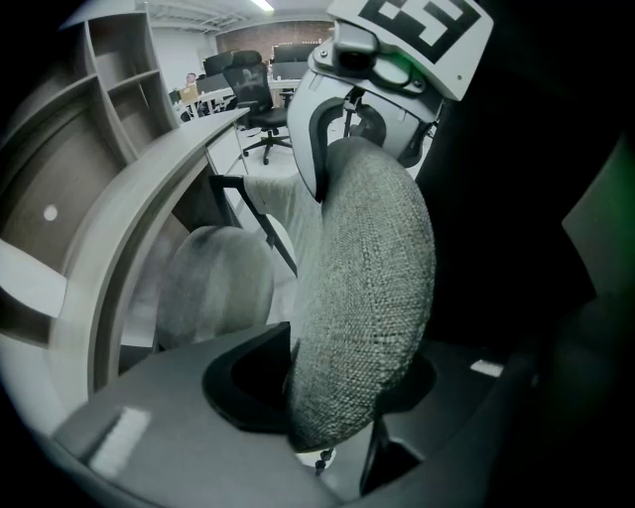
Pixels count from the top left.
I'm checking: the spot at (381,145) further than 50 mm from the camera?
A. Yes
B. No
A.
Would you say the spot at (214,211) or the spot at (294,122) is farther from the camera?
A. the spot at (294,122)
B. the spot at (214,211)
B.
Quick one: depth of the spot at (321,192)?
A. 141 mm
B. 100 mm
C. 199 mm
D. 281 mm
A.
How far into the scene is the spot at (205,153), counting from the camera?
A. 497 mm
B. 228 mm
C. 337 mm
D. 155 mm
C.
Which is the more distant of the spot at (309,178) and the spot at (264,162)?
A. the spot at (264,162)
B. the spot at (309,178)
A.
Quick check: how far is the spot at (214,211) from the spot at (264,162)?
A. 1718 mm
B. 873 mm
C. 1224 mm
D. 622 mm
C.
